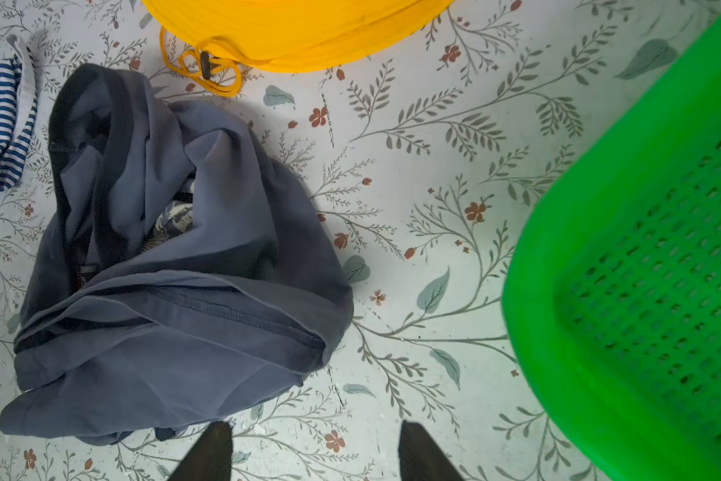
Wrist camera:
**Suppose a robot drags the cloth near (191,327) a little to the left. Relative to the image, is that away from the centre or toward the centre?**
Away from the centre

**Suppose the image is cut down the middle and the two halves trade places. Would the cloth near (191,327) then sit in the left-hand half?**
No

**To tow the green basket near (650,285) toward the nearer side edge of the picture, do you pull it left?**
No

